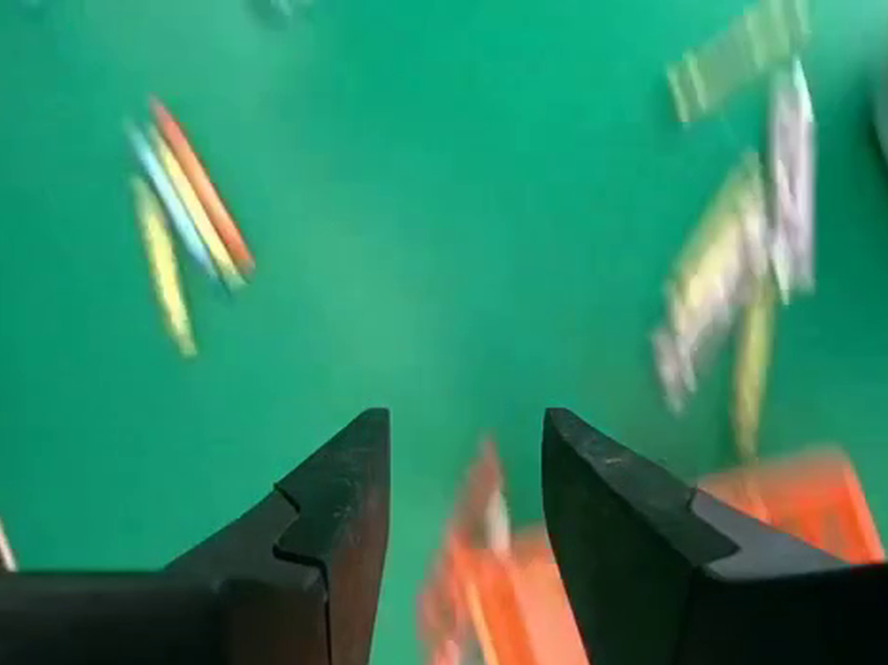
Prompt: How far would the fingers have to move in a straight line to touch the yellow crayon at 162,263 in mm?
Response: ~257 mm

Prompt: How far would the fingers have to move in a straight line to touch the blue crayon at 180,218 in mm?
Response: ~258 mm

